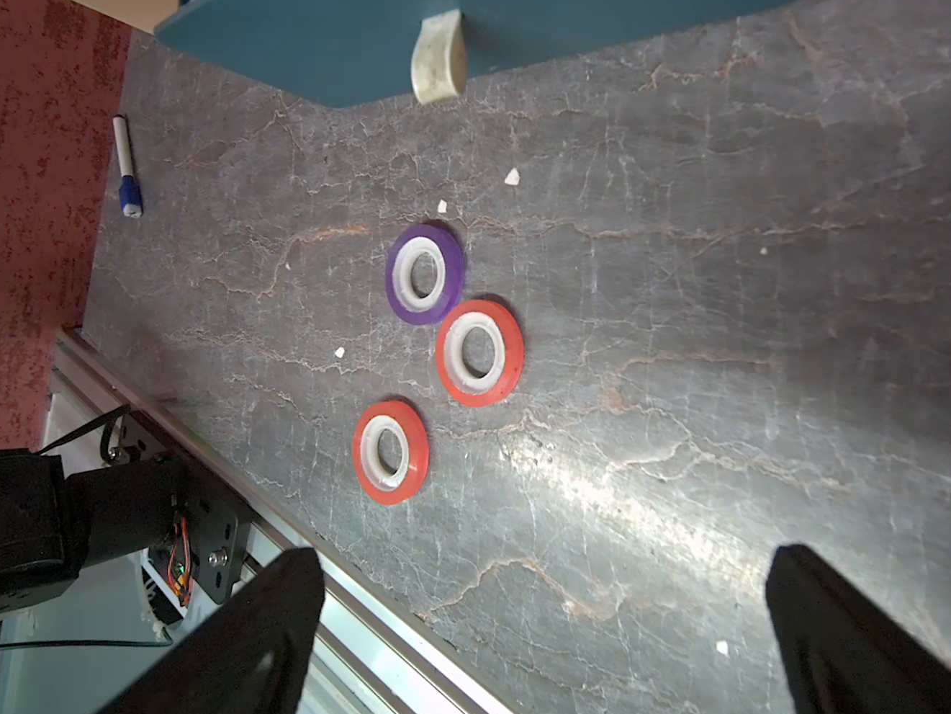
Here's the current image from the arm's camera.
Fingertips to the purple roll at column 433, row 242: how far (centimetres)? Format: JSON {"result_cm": 20.3}
